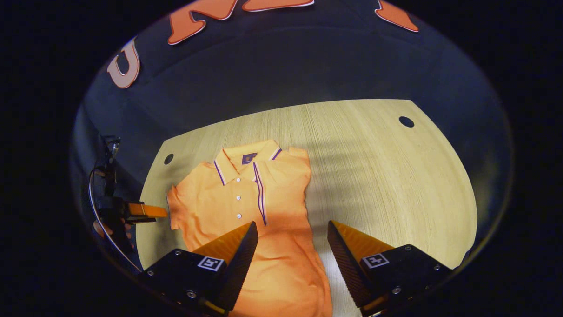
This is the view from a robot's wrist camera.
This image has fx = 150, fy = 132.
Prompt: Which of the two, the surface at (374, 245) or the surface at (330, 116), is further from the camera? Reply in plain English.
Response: Between the surface at (374, 245) and the surface at (330, 116), the object deeper in the scene is the surface at (330, 116).

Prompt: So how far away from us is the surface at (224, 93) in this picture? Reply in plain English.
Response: From the viewpoint of this photo, the surface at (224, 93) is 38.8 cm away.

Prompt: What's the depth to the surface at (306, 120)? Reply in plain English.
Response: Measured from the camera, the surface at (306, 120) is 40.1 cm away.

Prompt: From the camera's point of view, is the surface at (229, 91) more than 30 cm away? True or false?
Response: true

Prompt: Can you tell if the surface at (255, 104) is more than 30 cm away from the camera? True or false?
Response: true

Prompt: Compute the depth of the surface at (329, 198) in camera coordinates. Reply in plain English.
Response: The surface at (329, 198) appears at a camera distance of 25.0 cm.

